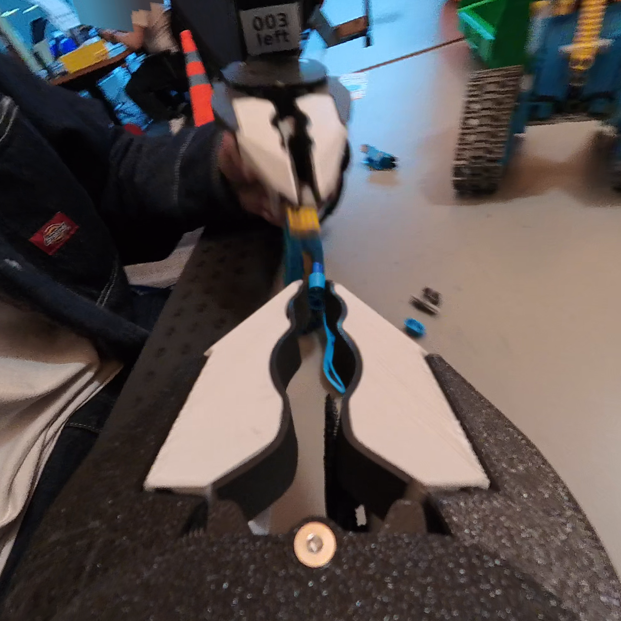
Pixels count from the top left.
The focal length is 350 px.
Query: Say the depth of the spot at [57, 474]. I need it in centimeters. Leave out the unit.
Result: 31.2
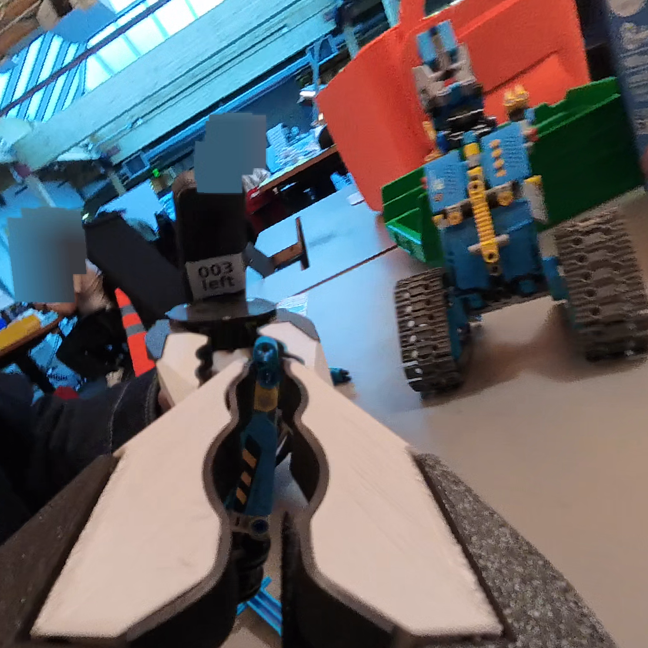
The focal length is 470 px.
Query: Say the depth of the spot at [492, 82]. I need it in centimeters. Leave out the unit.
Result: 78.0
